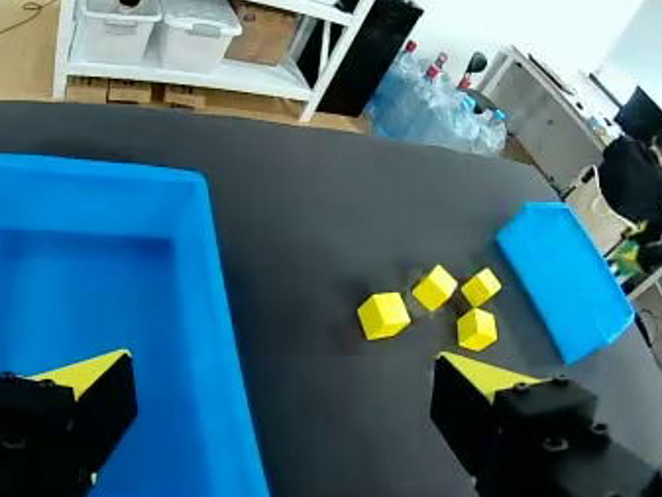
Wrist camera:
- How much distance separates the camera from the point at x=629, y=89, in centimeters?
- 257.3 centimeters
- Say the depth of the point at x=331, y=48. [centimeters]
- 164.3 centimeters
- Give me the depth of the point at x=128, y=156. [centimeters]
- 34.8 centimeters
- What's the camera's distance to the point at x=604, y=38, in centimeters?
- 257.3 centimeters
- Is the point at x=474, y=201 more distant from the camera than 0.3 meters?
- yes
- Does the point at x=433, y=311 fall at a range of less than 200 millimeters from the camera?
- no
